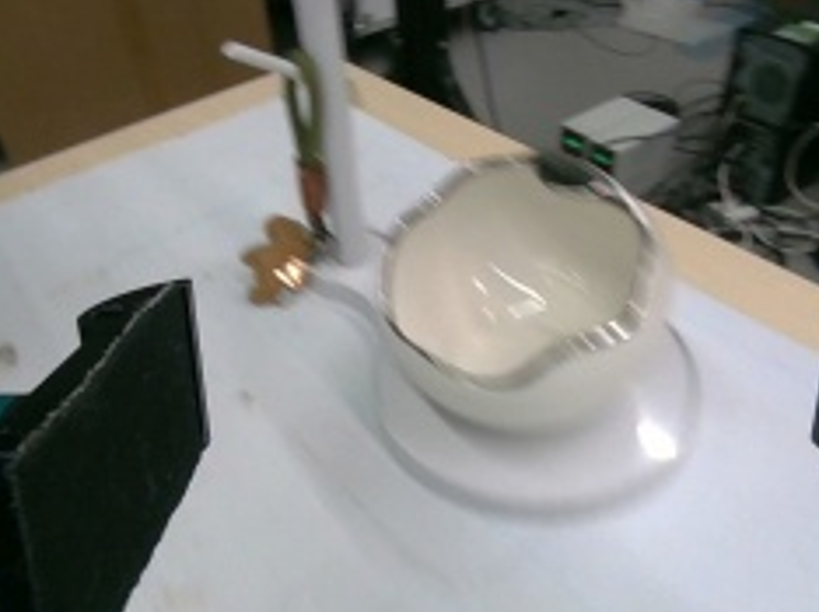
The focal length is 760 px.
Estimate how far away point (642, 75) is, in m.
2.180
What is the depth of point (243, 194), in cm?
56.9
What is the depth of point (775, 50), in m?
1.484
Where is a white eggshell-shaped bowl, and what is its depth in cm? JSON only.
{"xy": [526, 264], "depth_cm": 38.0}
